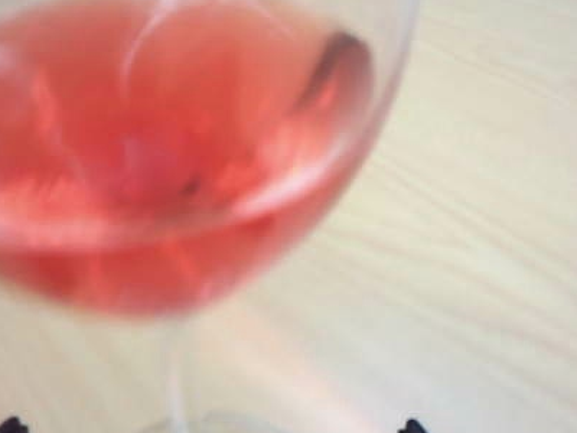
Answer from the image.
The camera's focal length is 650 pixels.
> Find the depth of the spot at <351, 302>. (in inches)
9.5 in from the camera.
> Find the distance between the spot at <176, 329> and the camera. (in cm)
Roughly 23.2 cm from the viewpoint.
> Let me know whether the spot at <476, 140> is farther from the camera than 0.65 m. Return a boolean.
False
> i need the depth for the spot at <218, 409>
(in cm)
I'd say 20.6 cm.
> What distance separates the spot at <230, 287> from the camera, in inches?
The camera is 9.8 in from the spot at <230, 287>.
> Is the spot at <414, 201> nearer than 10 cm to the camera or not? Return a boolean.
False
